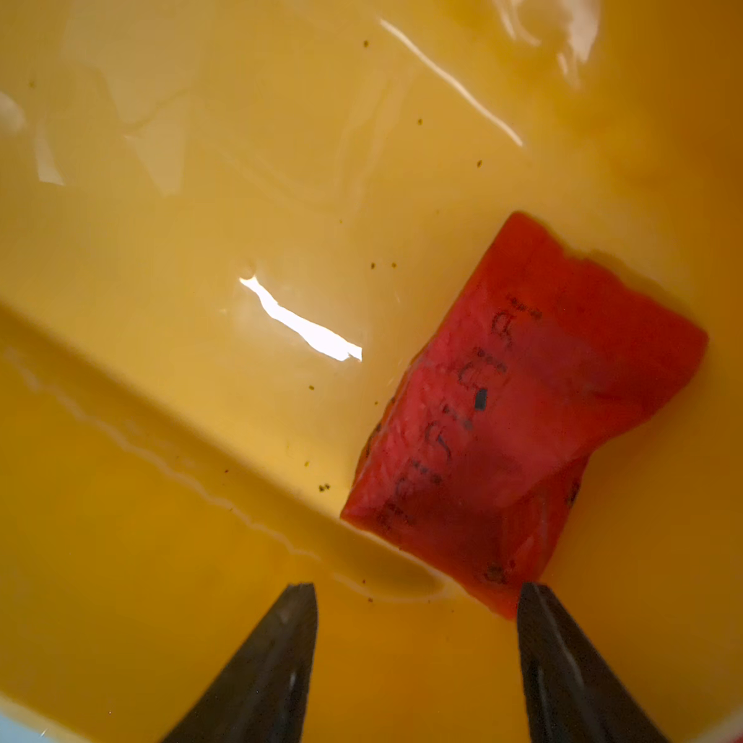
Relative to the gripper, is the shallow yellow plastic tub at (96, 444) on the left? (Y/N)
Y
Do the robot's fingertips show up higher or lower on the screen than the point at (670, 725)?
higher
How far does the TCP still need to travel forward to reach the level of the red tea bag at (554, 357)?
around 2.1 centimetres
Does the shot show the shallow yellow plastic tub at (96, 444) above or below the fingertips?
above
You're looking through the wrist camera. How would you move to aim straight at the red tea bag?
right by 2.9 centimetres / up by 4.9 centimetres
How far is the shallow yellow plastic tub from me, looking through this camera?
around 12.6 centimetres
